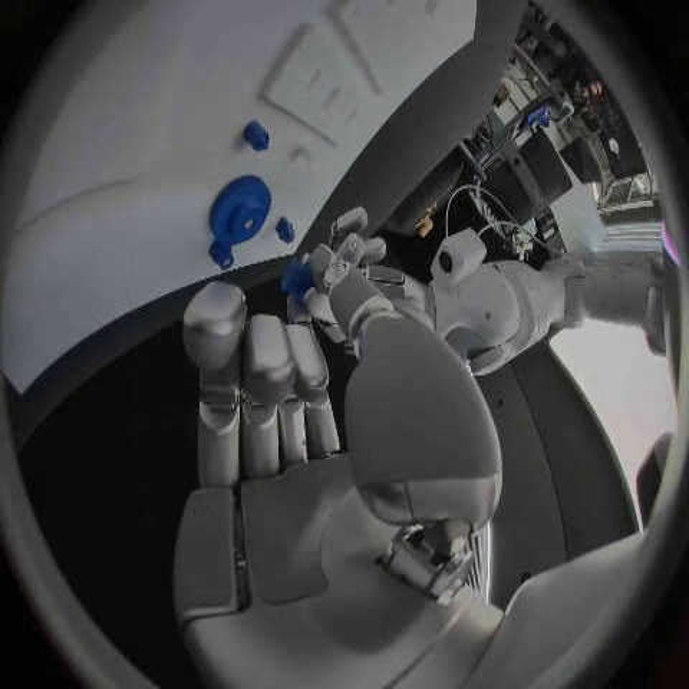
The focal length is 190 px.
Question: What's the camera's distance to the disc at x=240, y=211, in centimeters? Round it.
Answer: I'd say 13 centimeters.

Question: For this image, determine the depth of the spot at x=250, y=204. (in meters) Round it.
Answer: 0.14 meters.

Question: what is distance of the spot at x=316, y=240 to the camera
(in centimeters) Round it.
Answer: It's 36 centimeters away.

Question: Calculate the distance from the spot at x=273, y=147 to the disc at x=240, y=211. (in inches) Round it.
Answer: Roughly 2 inches in a straight line.

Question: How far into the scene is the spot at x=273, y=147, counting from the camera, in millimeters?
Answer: Approximately 123 millimeters.

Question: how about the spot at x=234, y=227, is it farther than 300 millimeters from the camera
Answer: no

